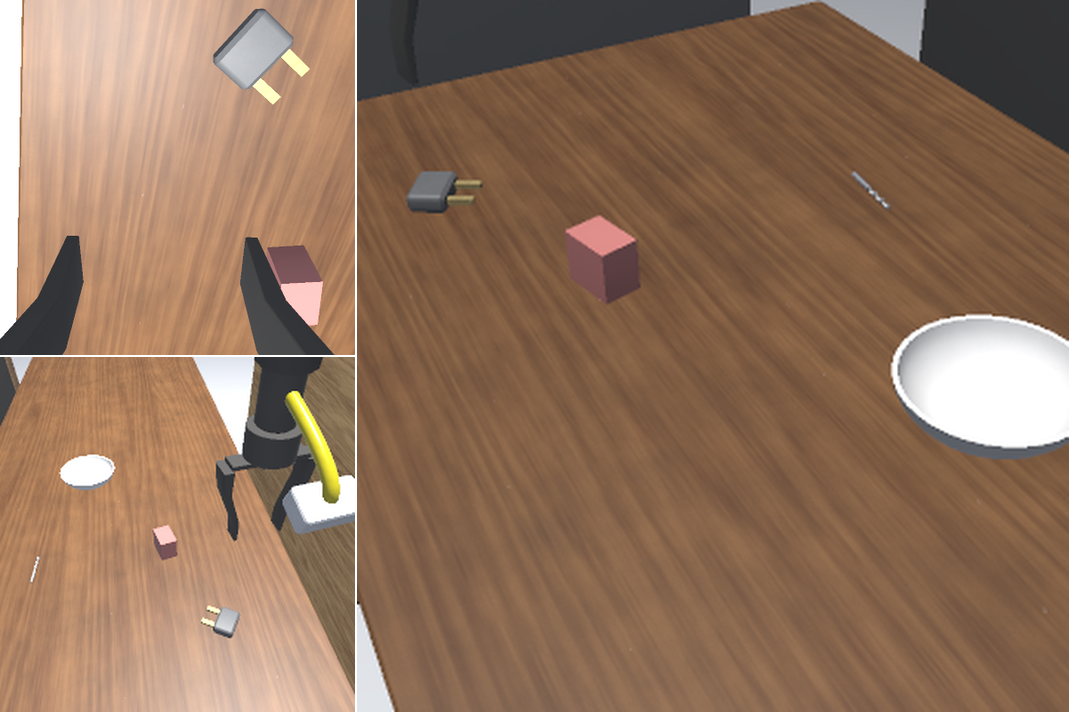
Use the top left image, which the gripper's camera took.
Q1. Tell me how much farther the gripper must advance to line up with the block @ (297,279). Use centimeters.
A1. The block @ (297,279) lies ahead of the gripper tips, along the gripper axis, by 9 cm.

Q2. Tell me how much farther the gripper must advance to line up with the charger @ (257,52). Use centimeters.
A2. The charger @ (257,52) lies ahead of the gripper tips, along the gripper axis, by 10 cm.

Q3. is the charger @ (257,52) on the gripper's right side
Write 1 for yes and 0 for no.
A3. 1

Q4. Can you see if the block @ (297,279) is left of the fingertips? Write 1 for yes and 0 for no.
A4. 0

